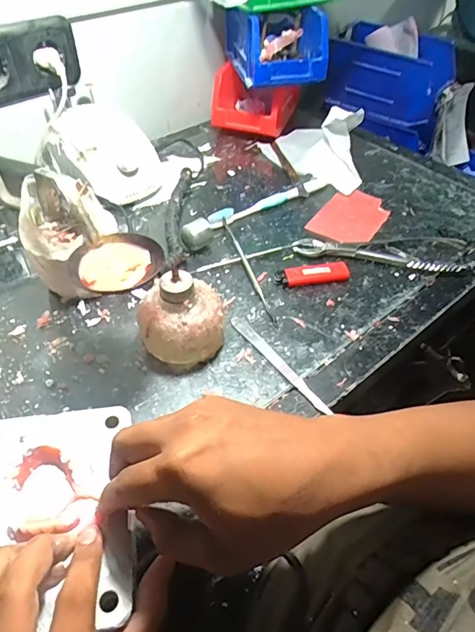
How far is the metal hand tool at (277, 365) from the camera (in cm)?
42.2
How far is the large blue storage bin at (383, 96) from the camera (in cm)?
89.6
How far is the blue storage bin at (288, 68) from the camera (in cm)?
63.3
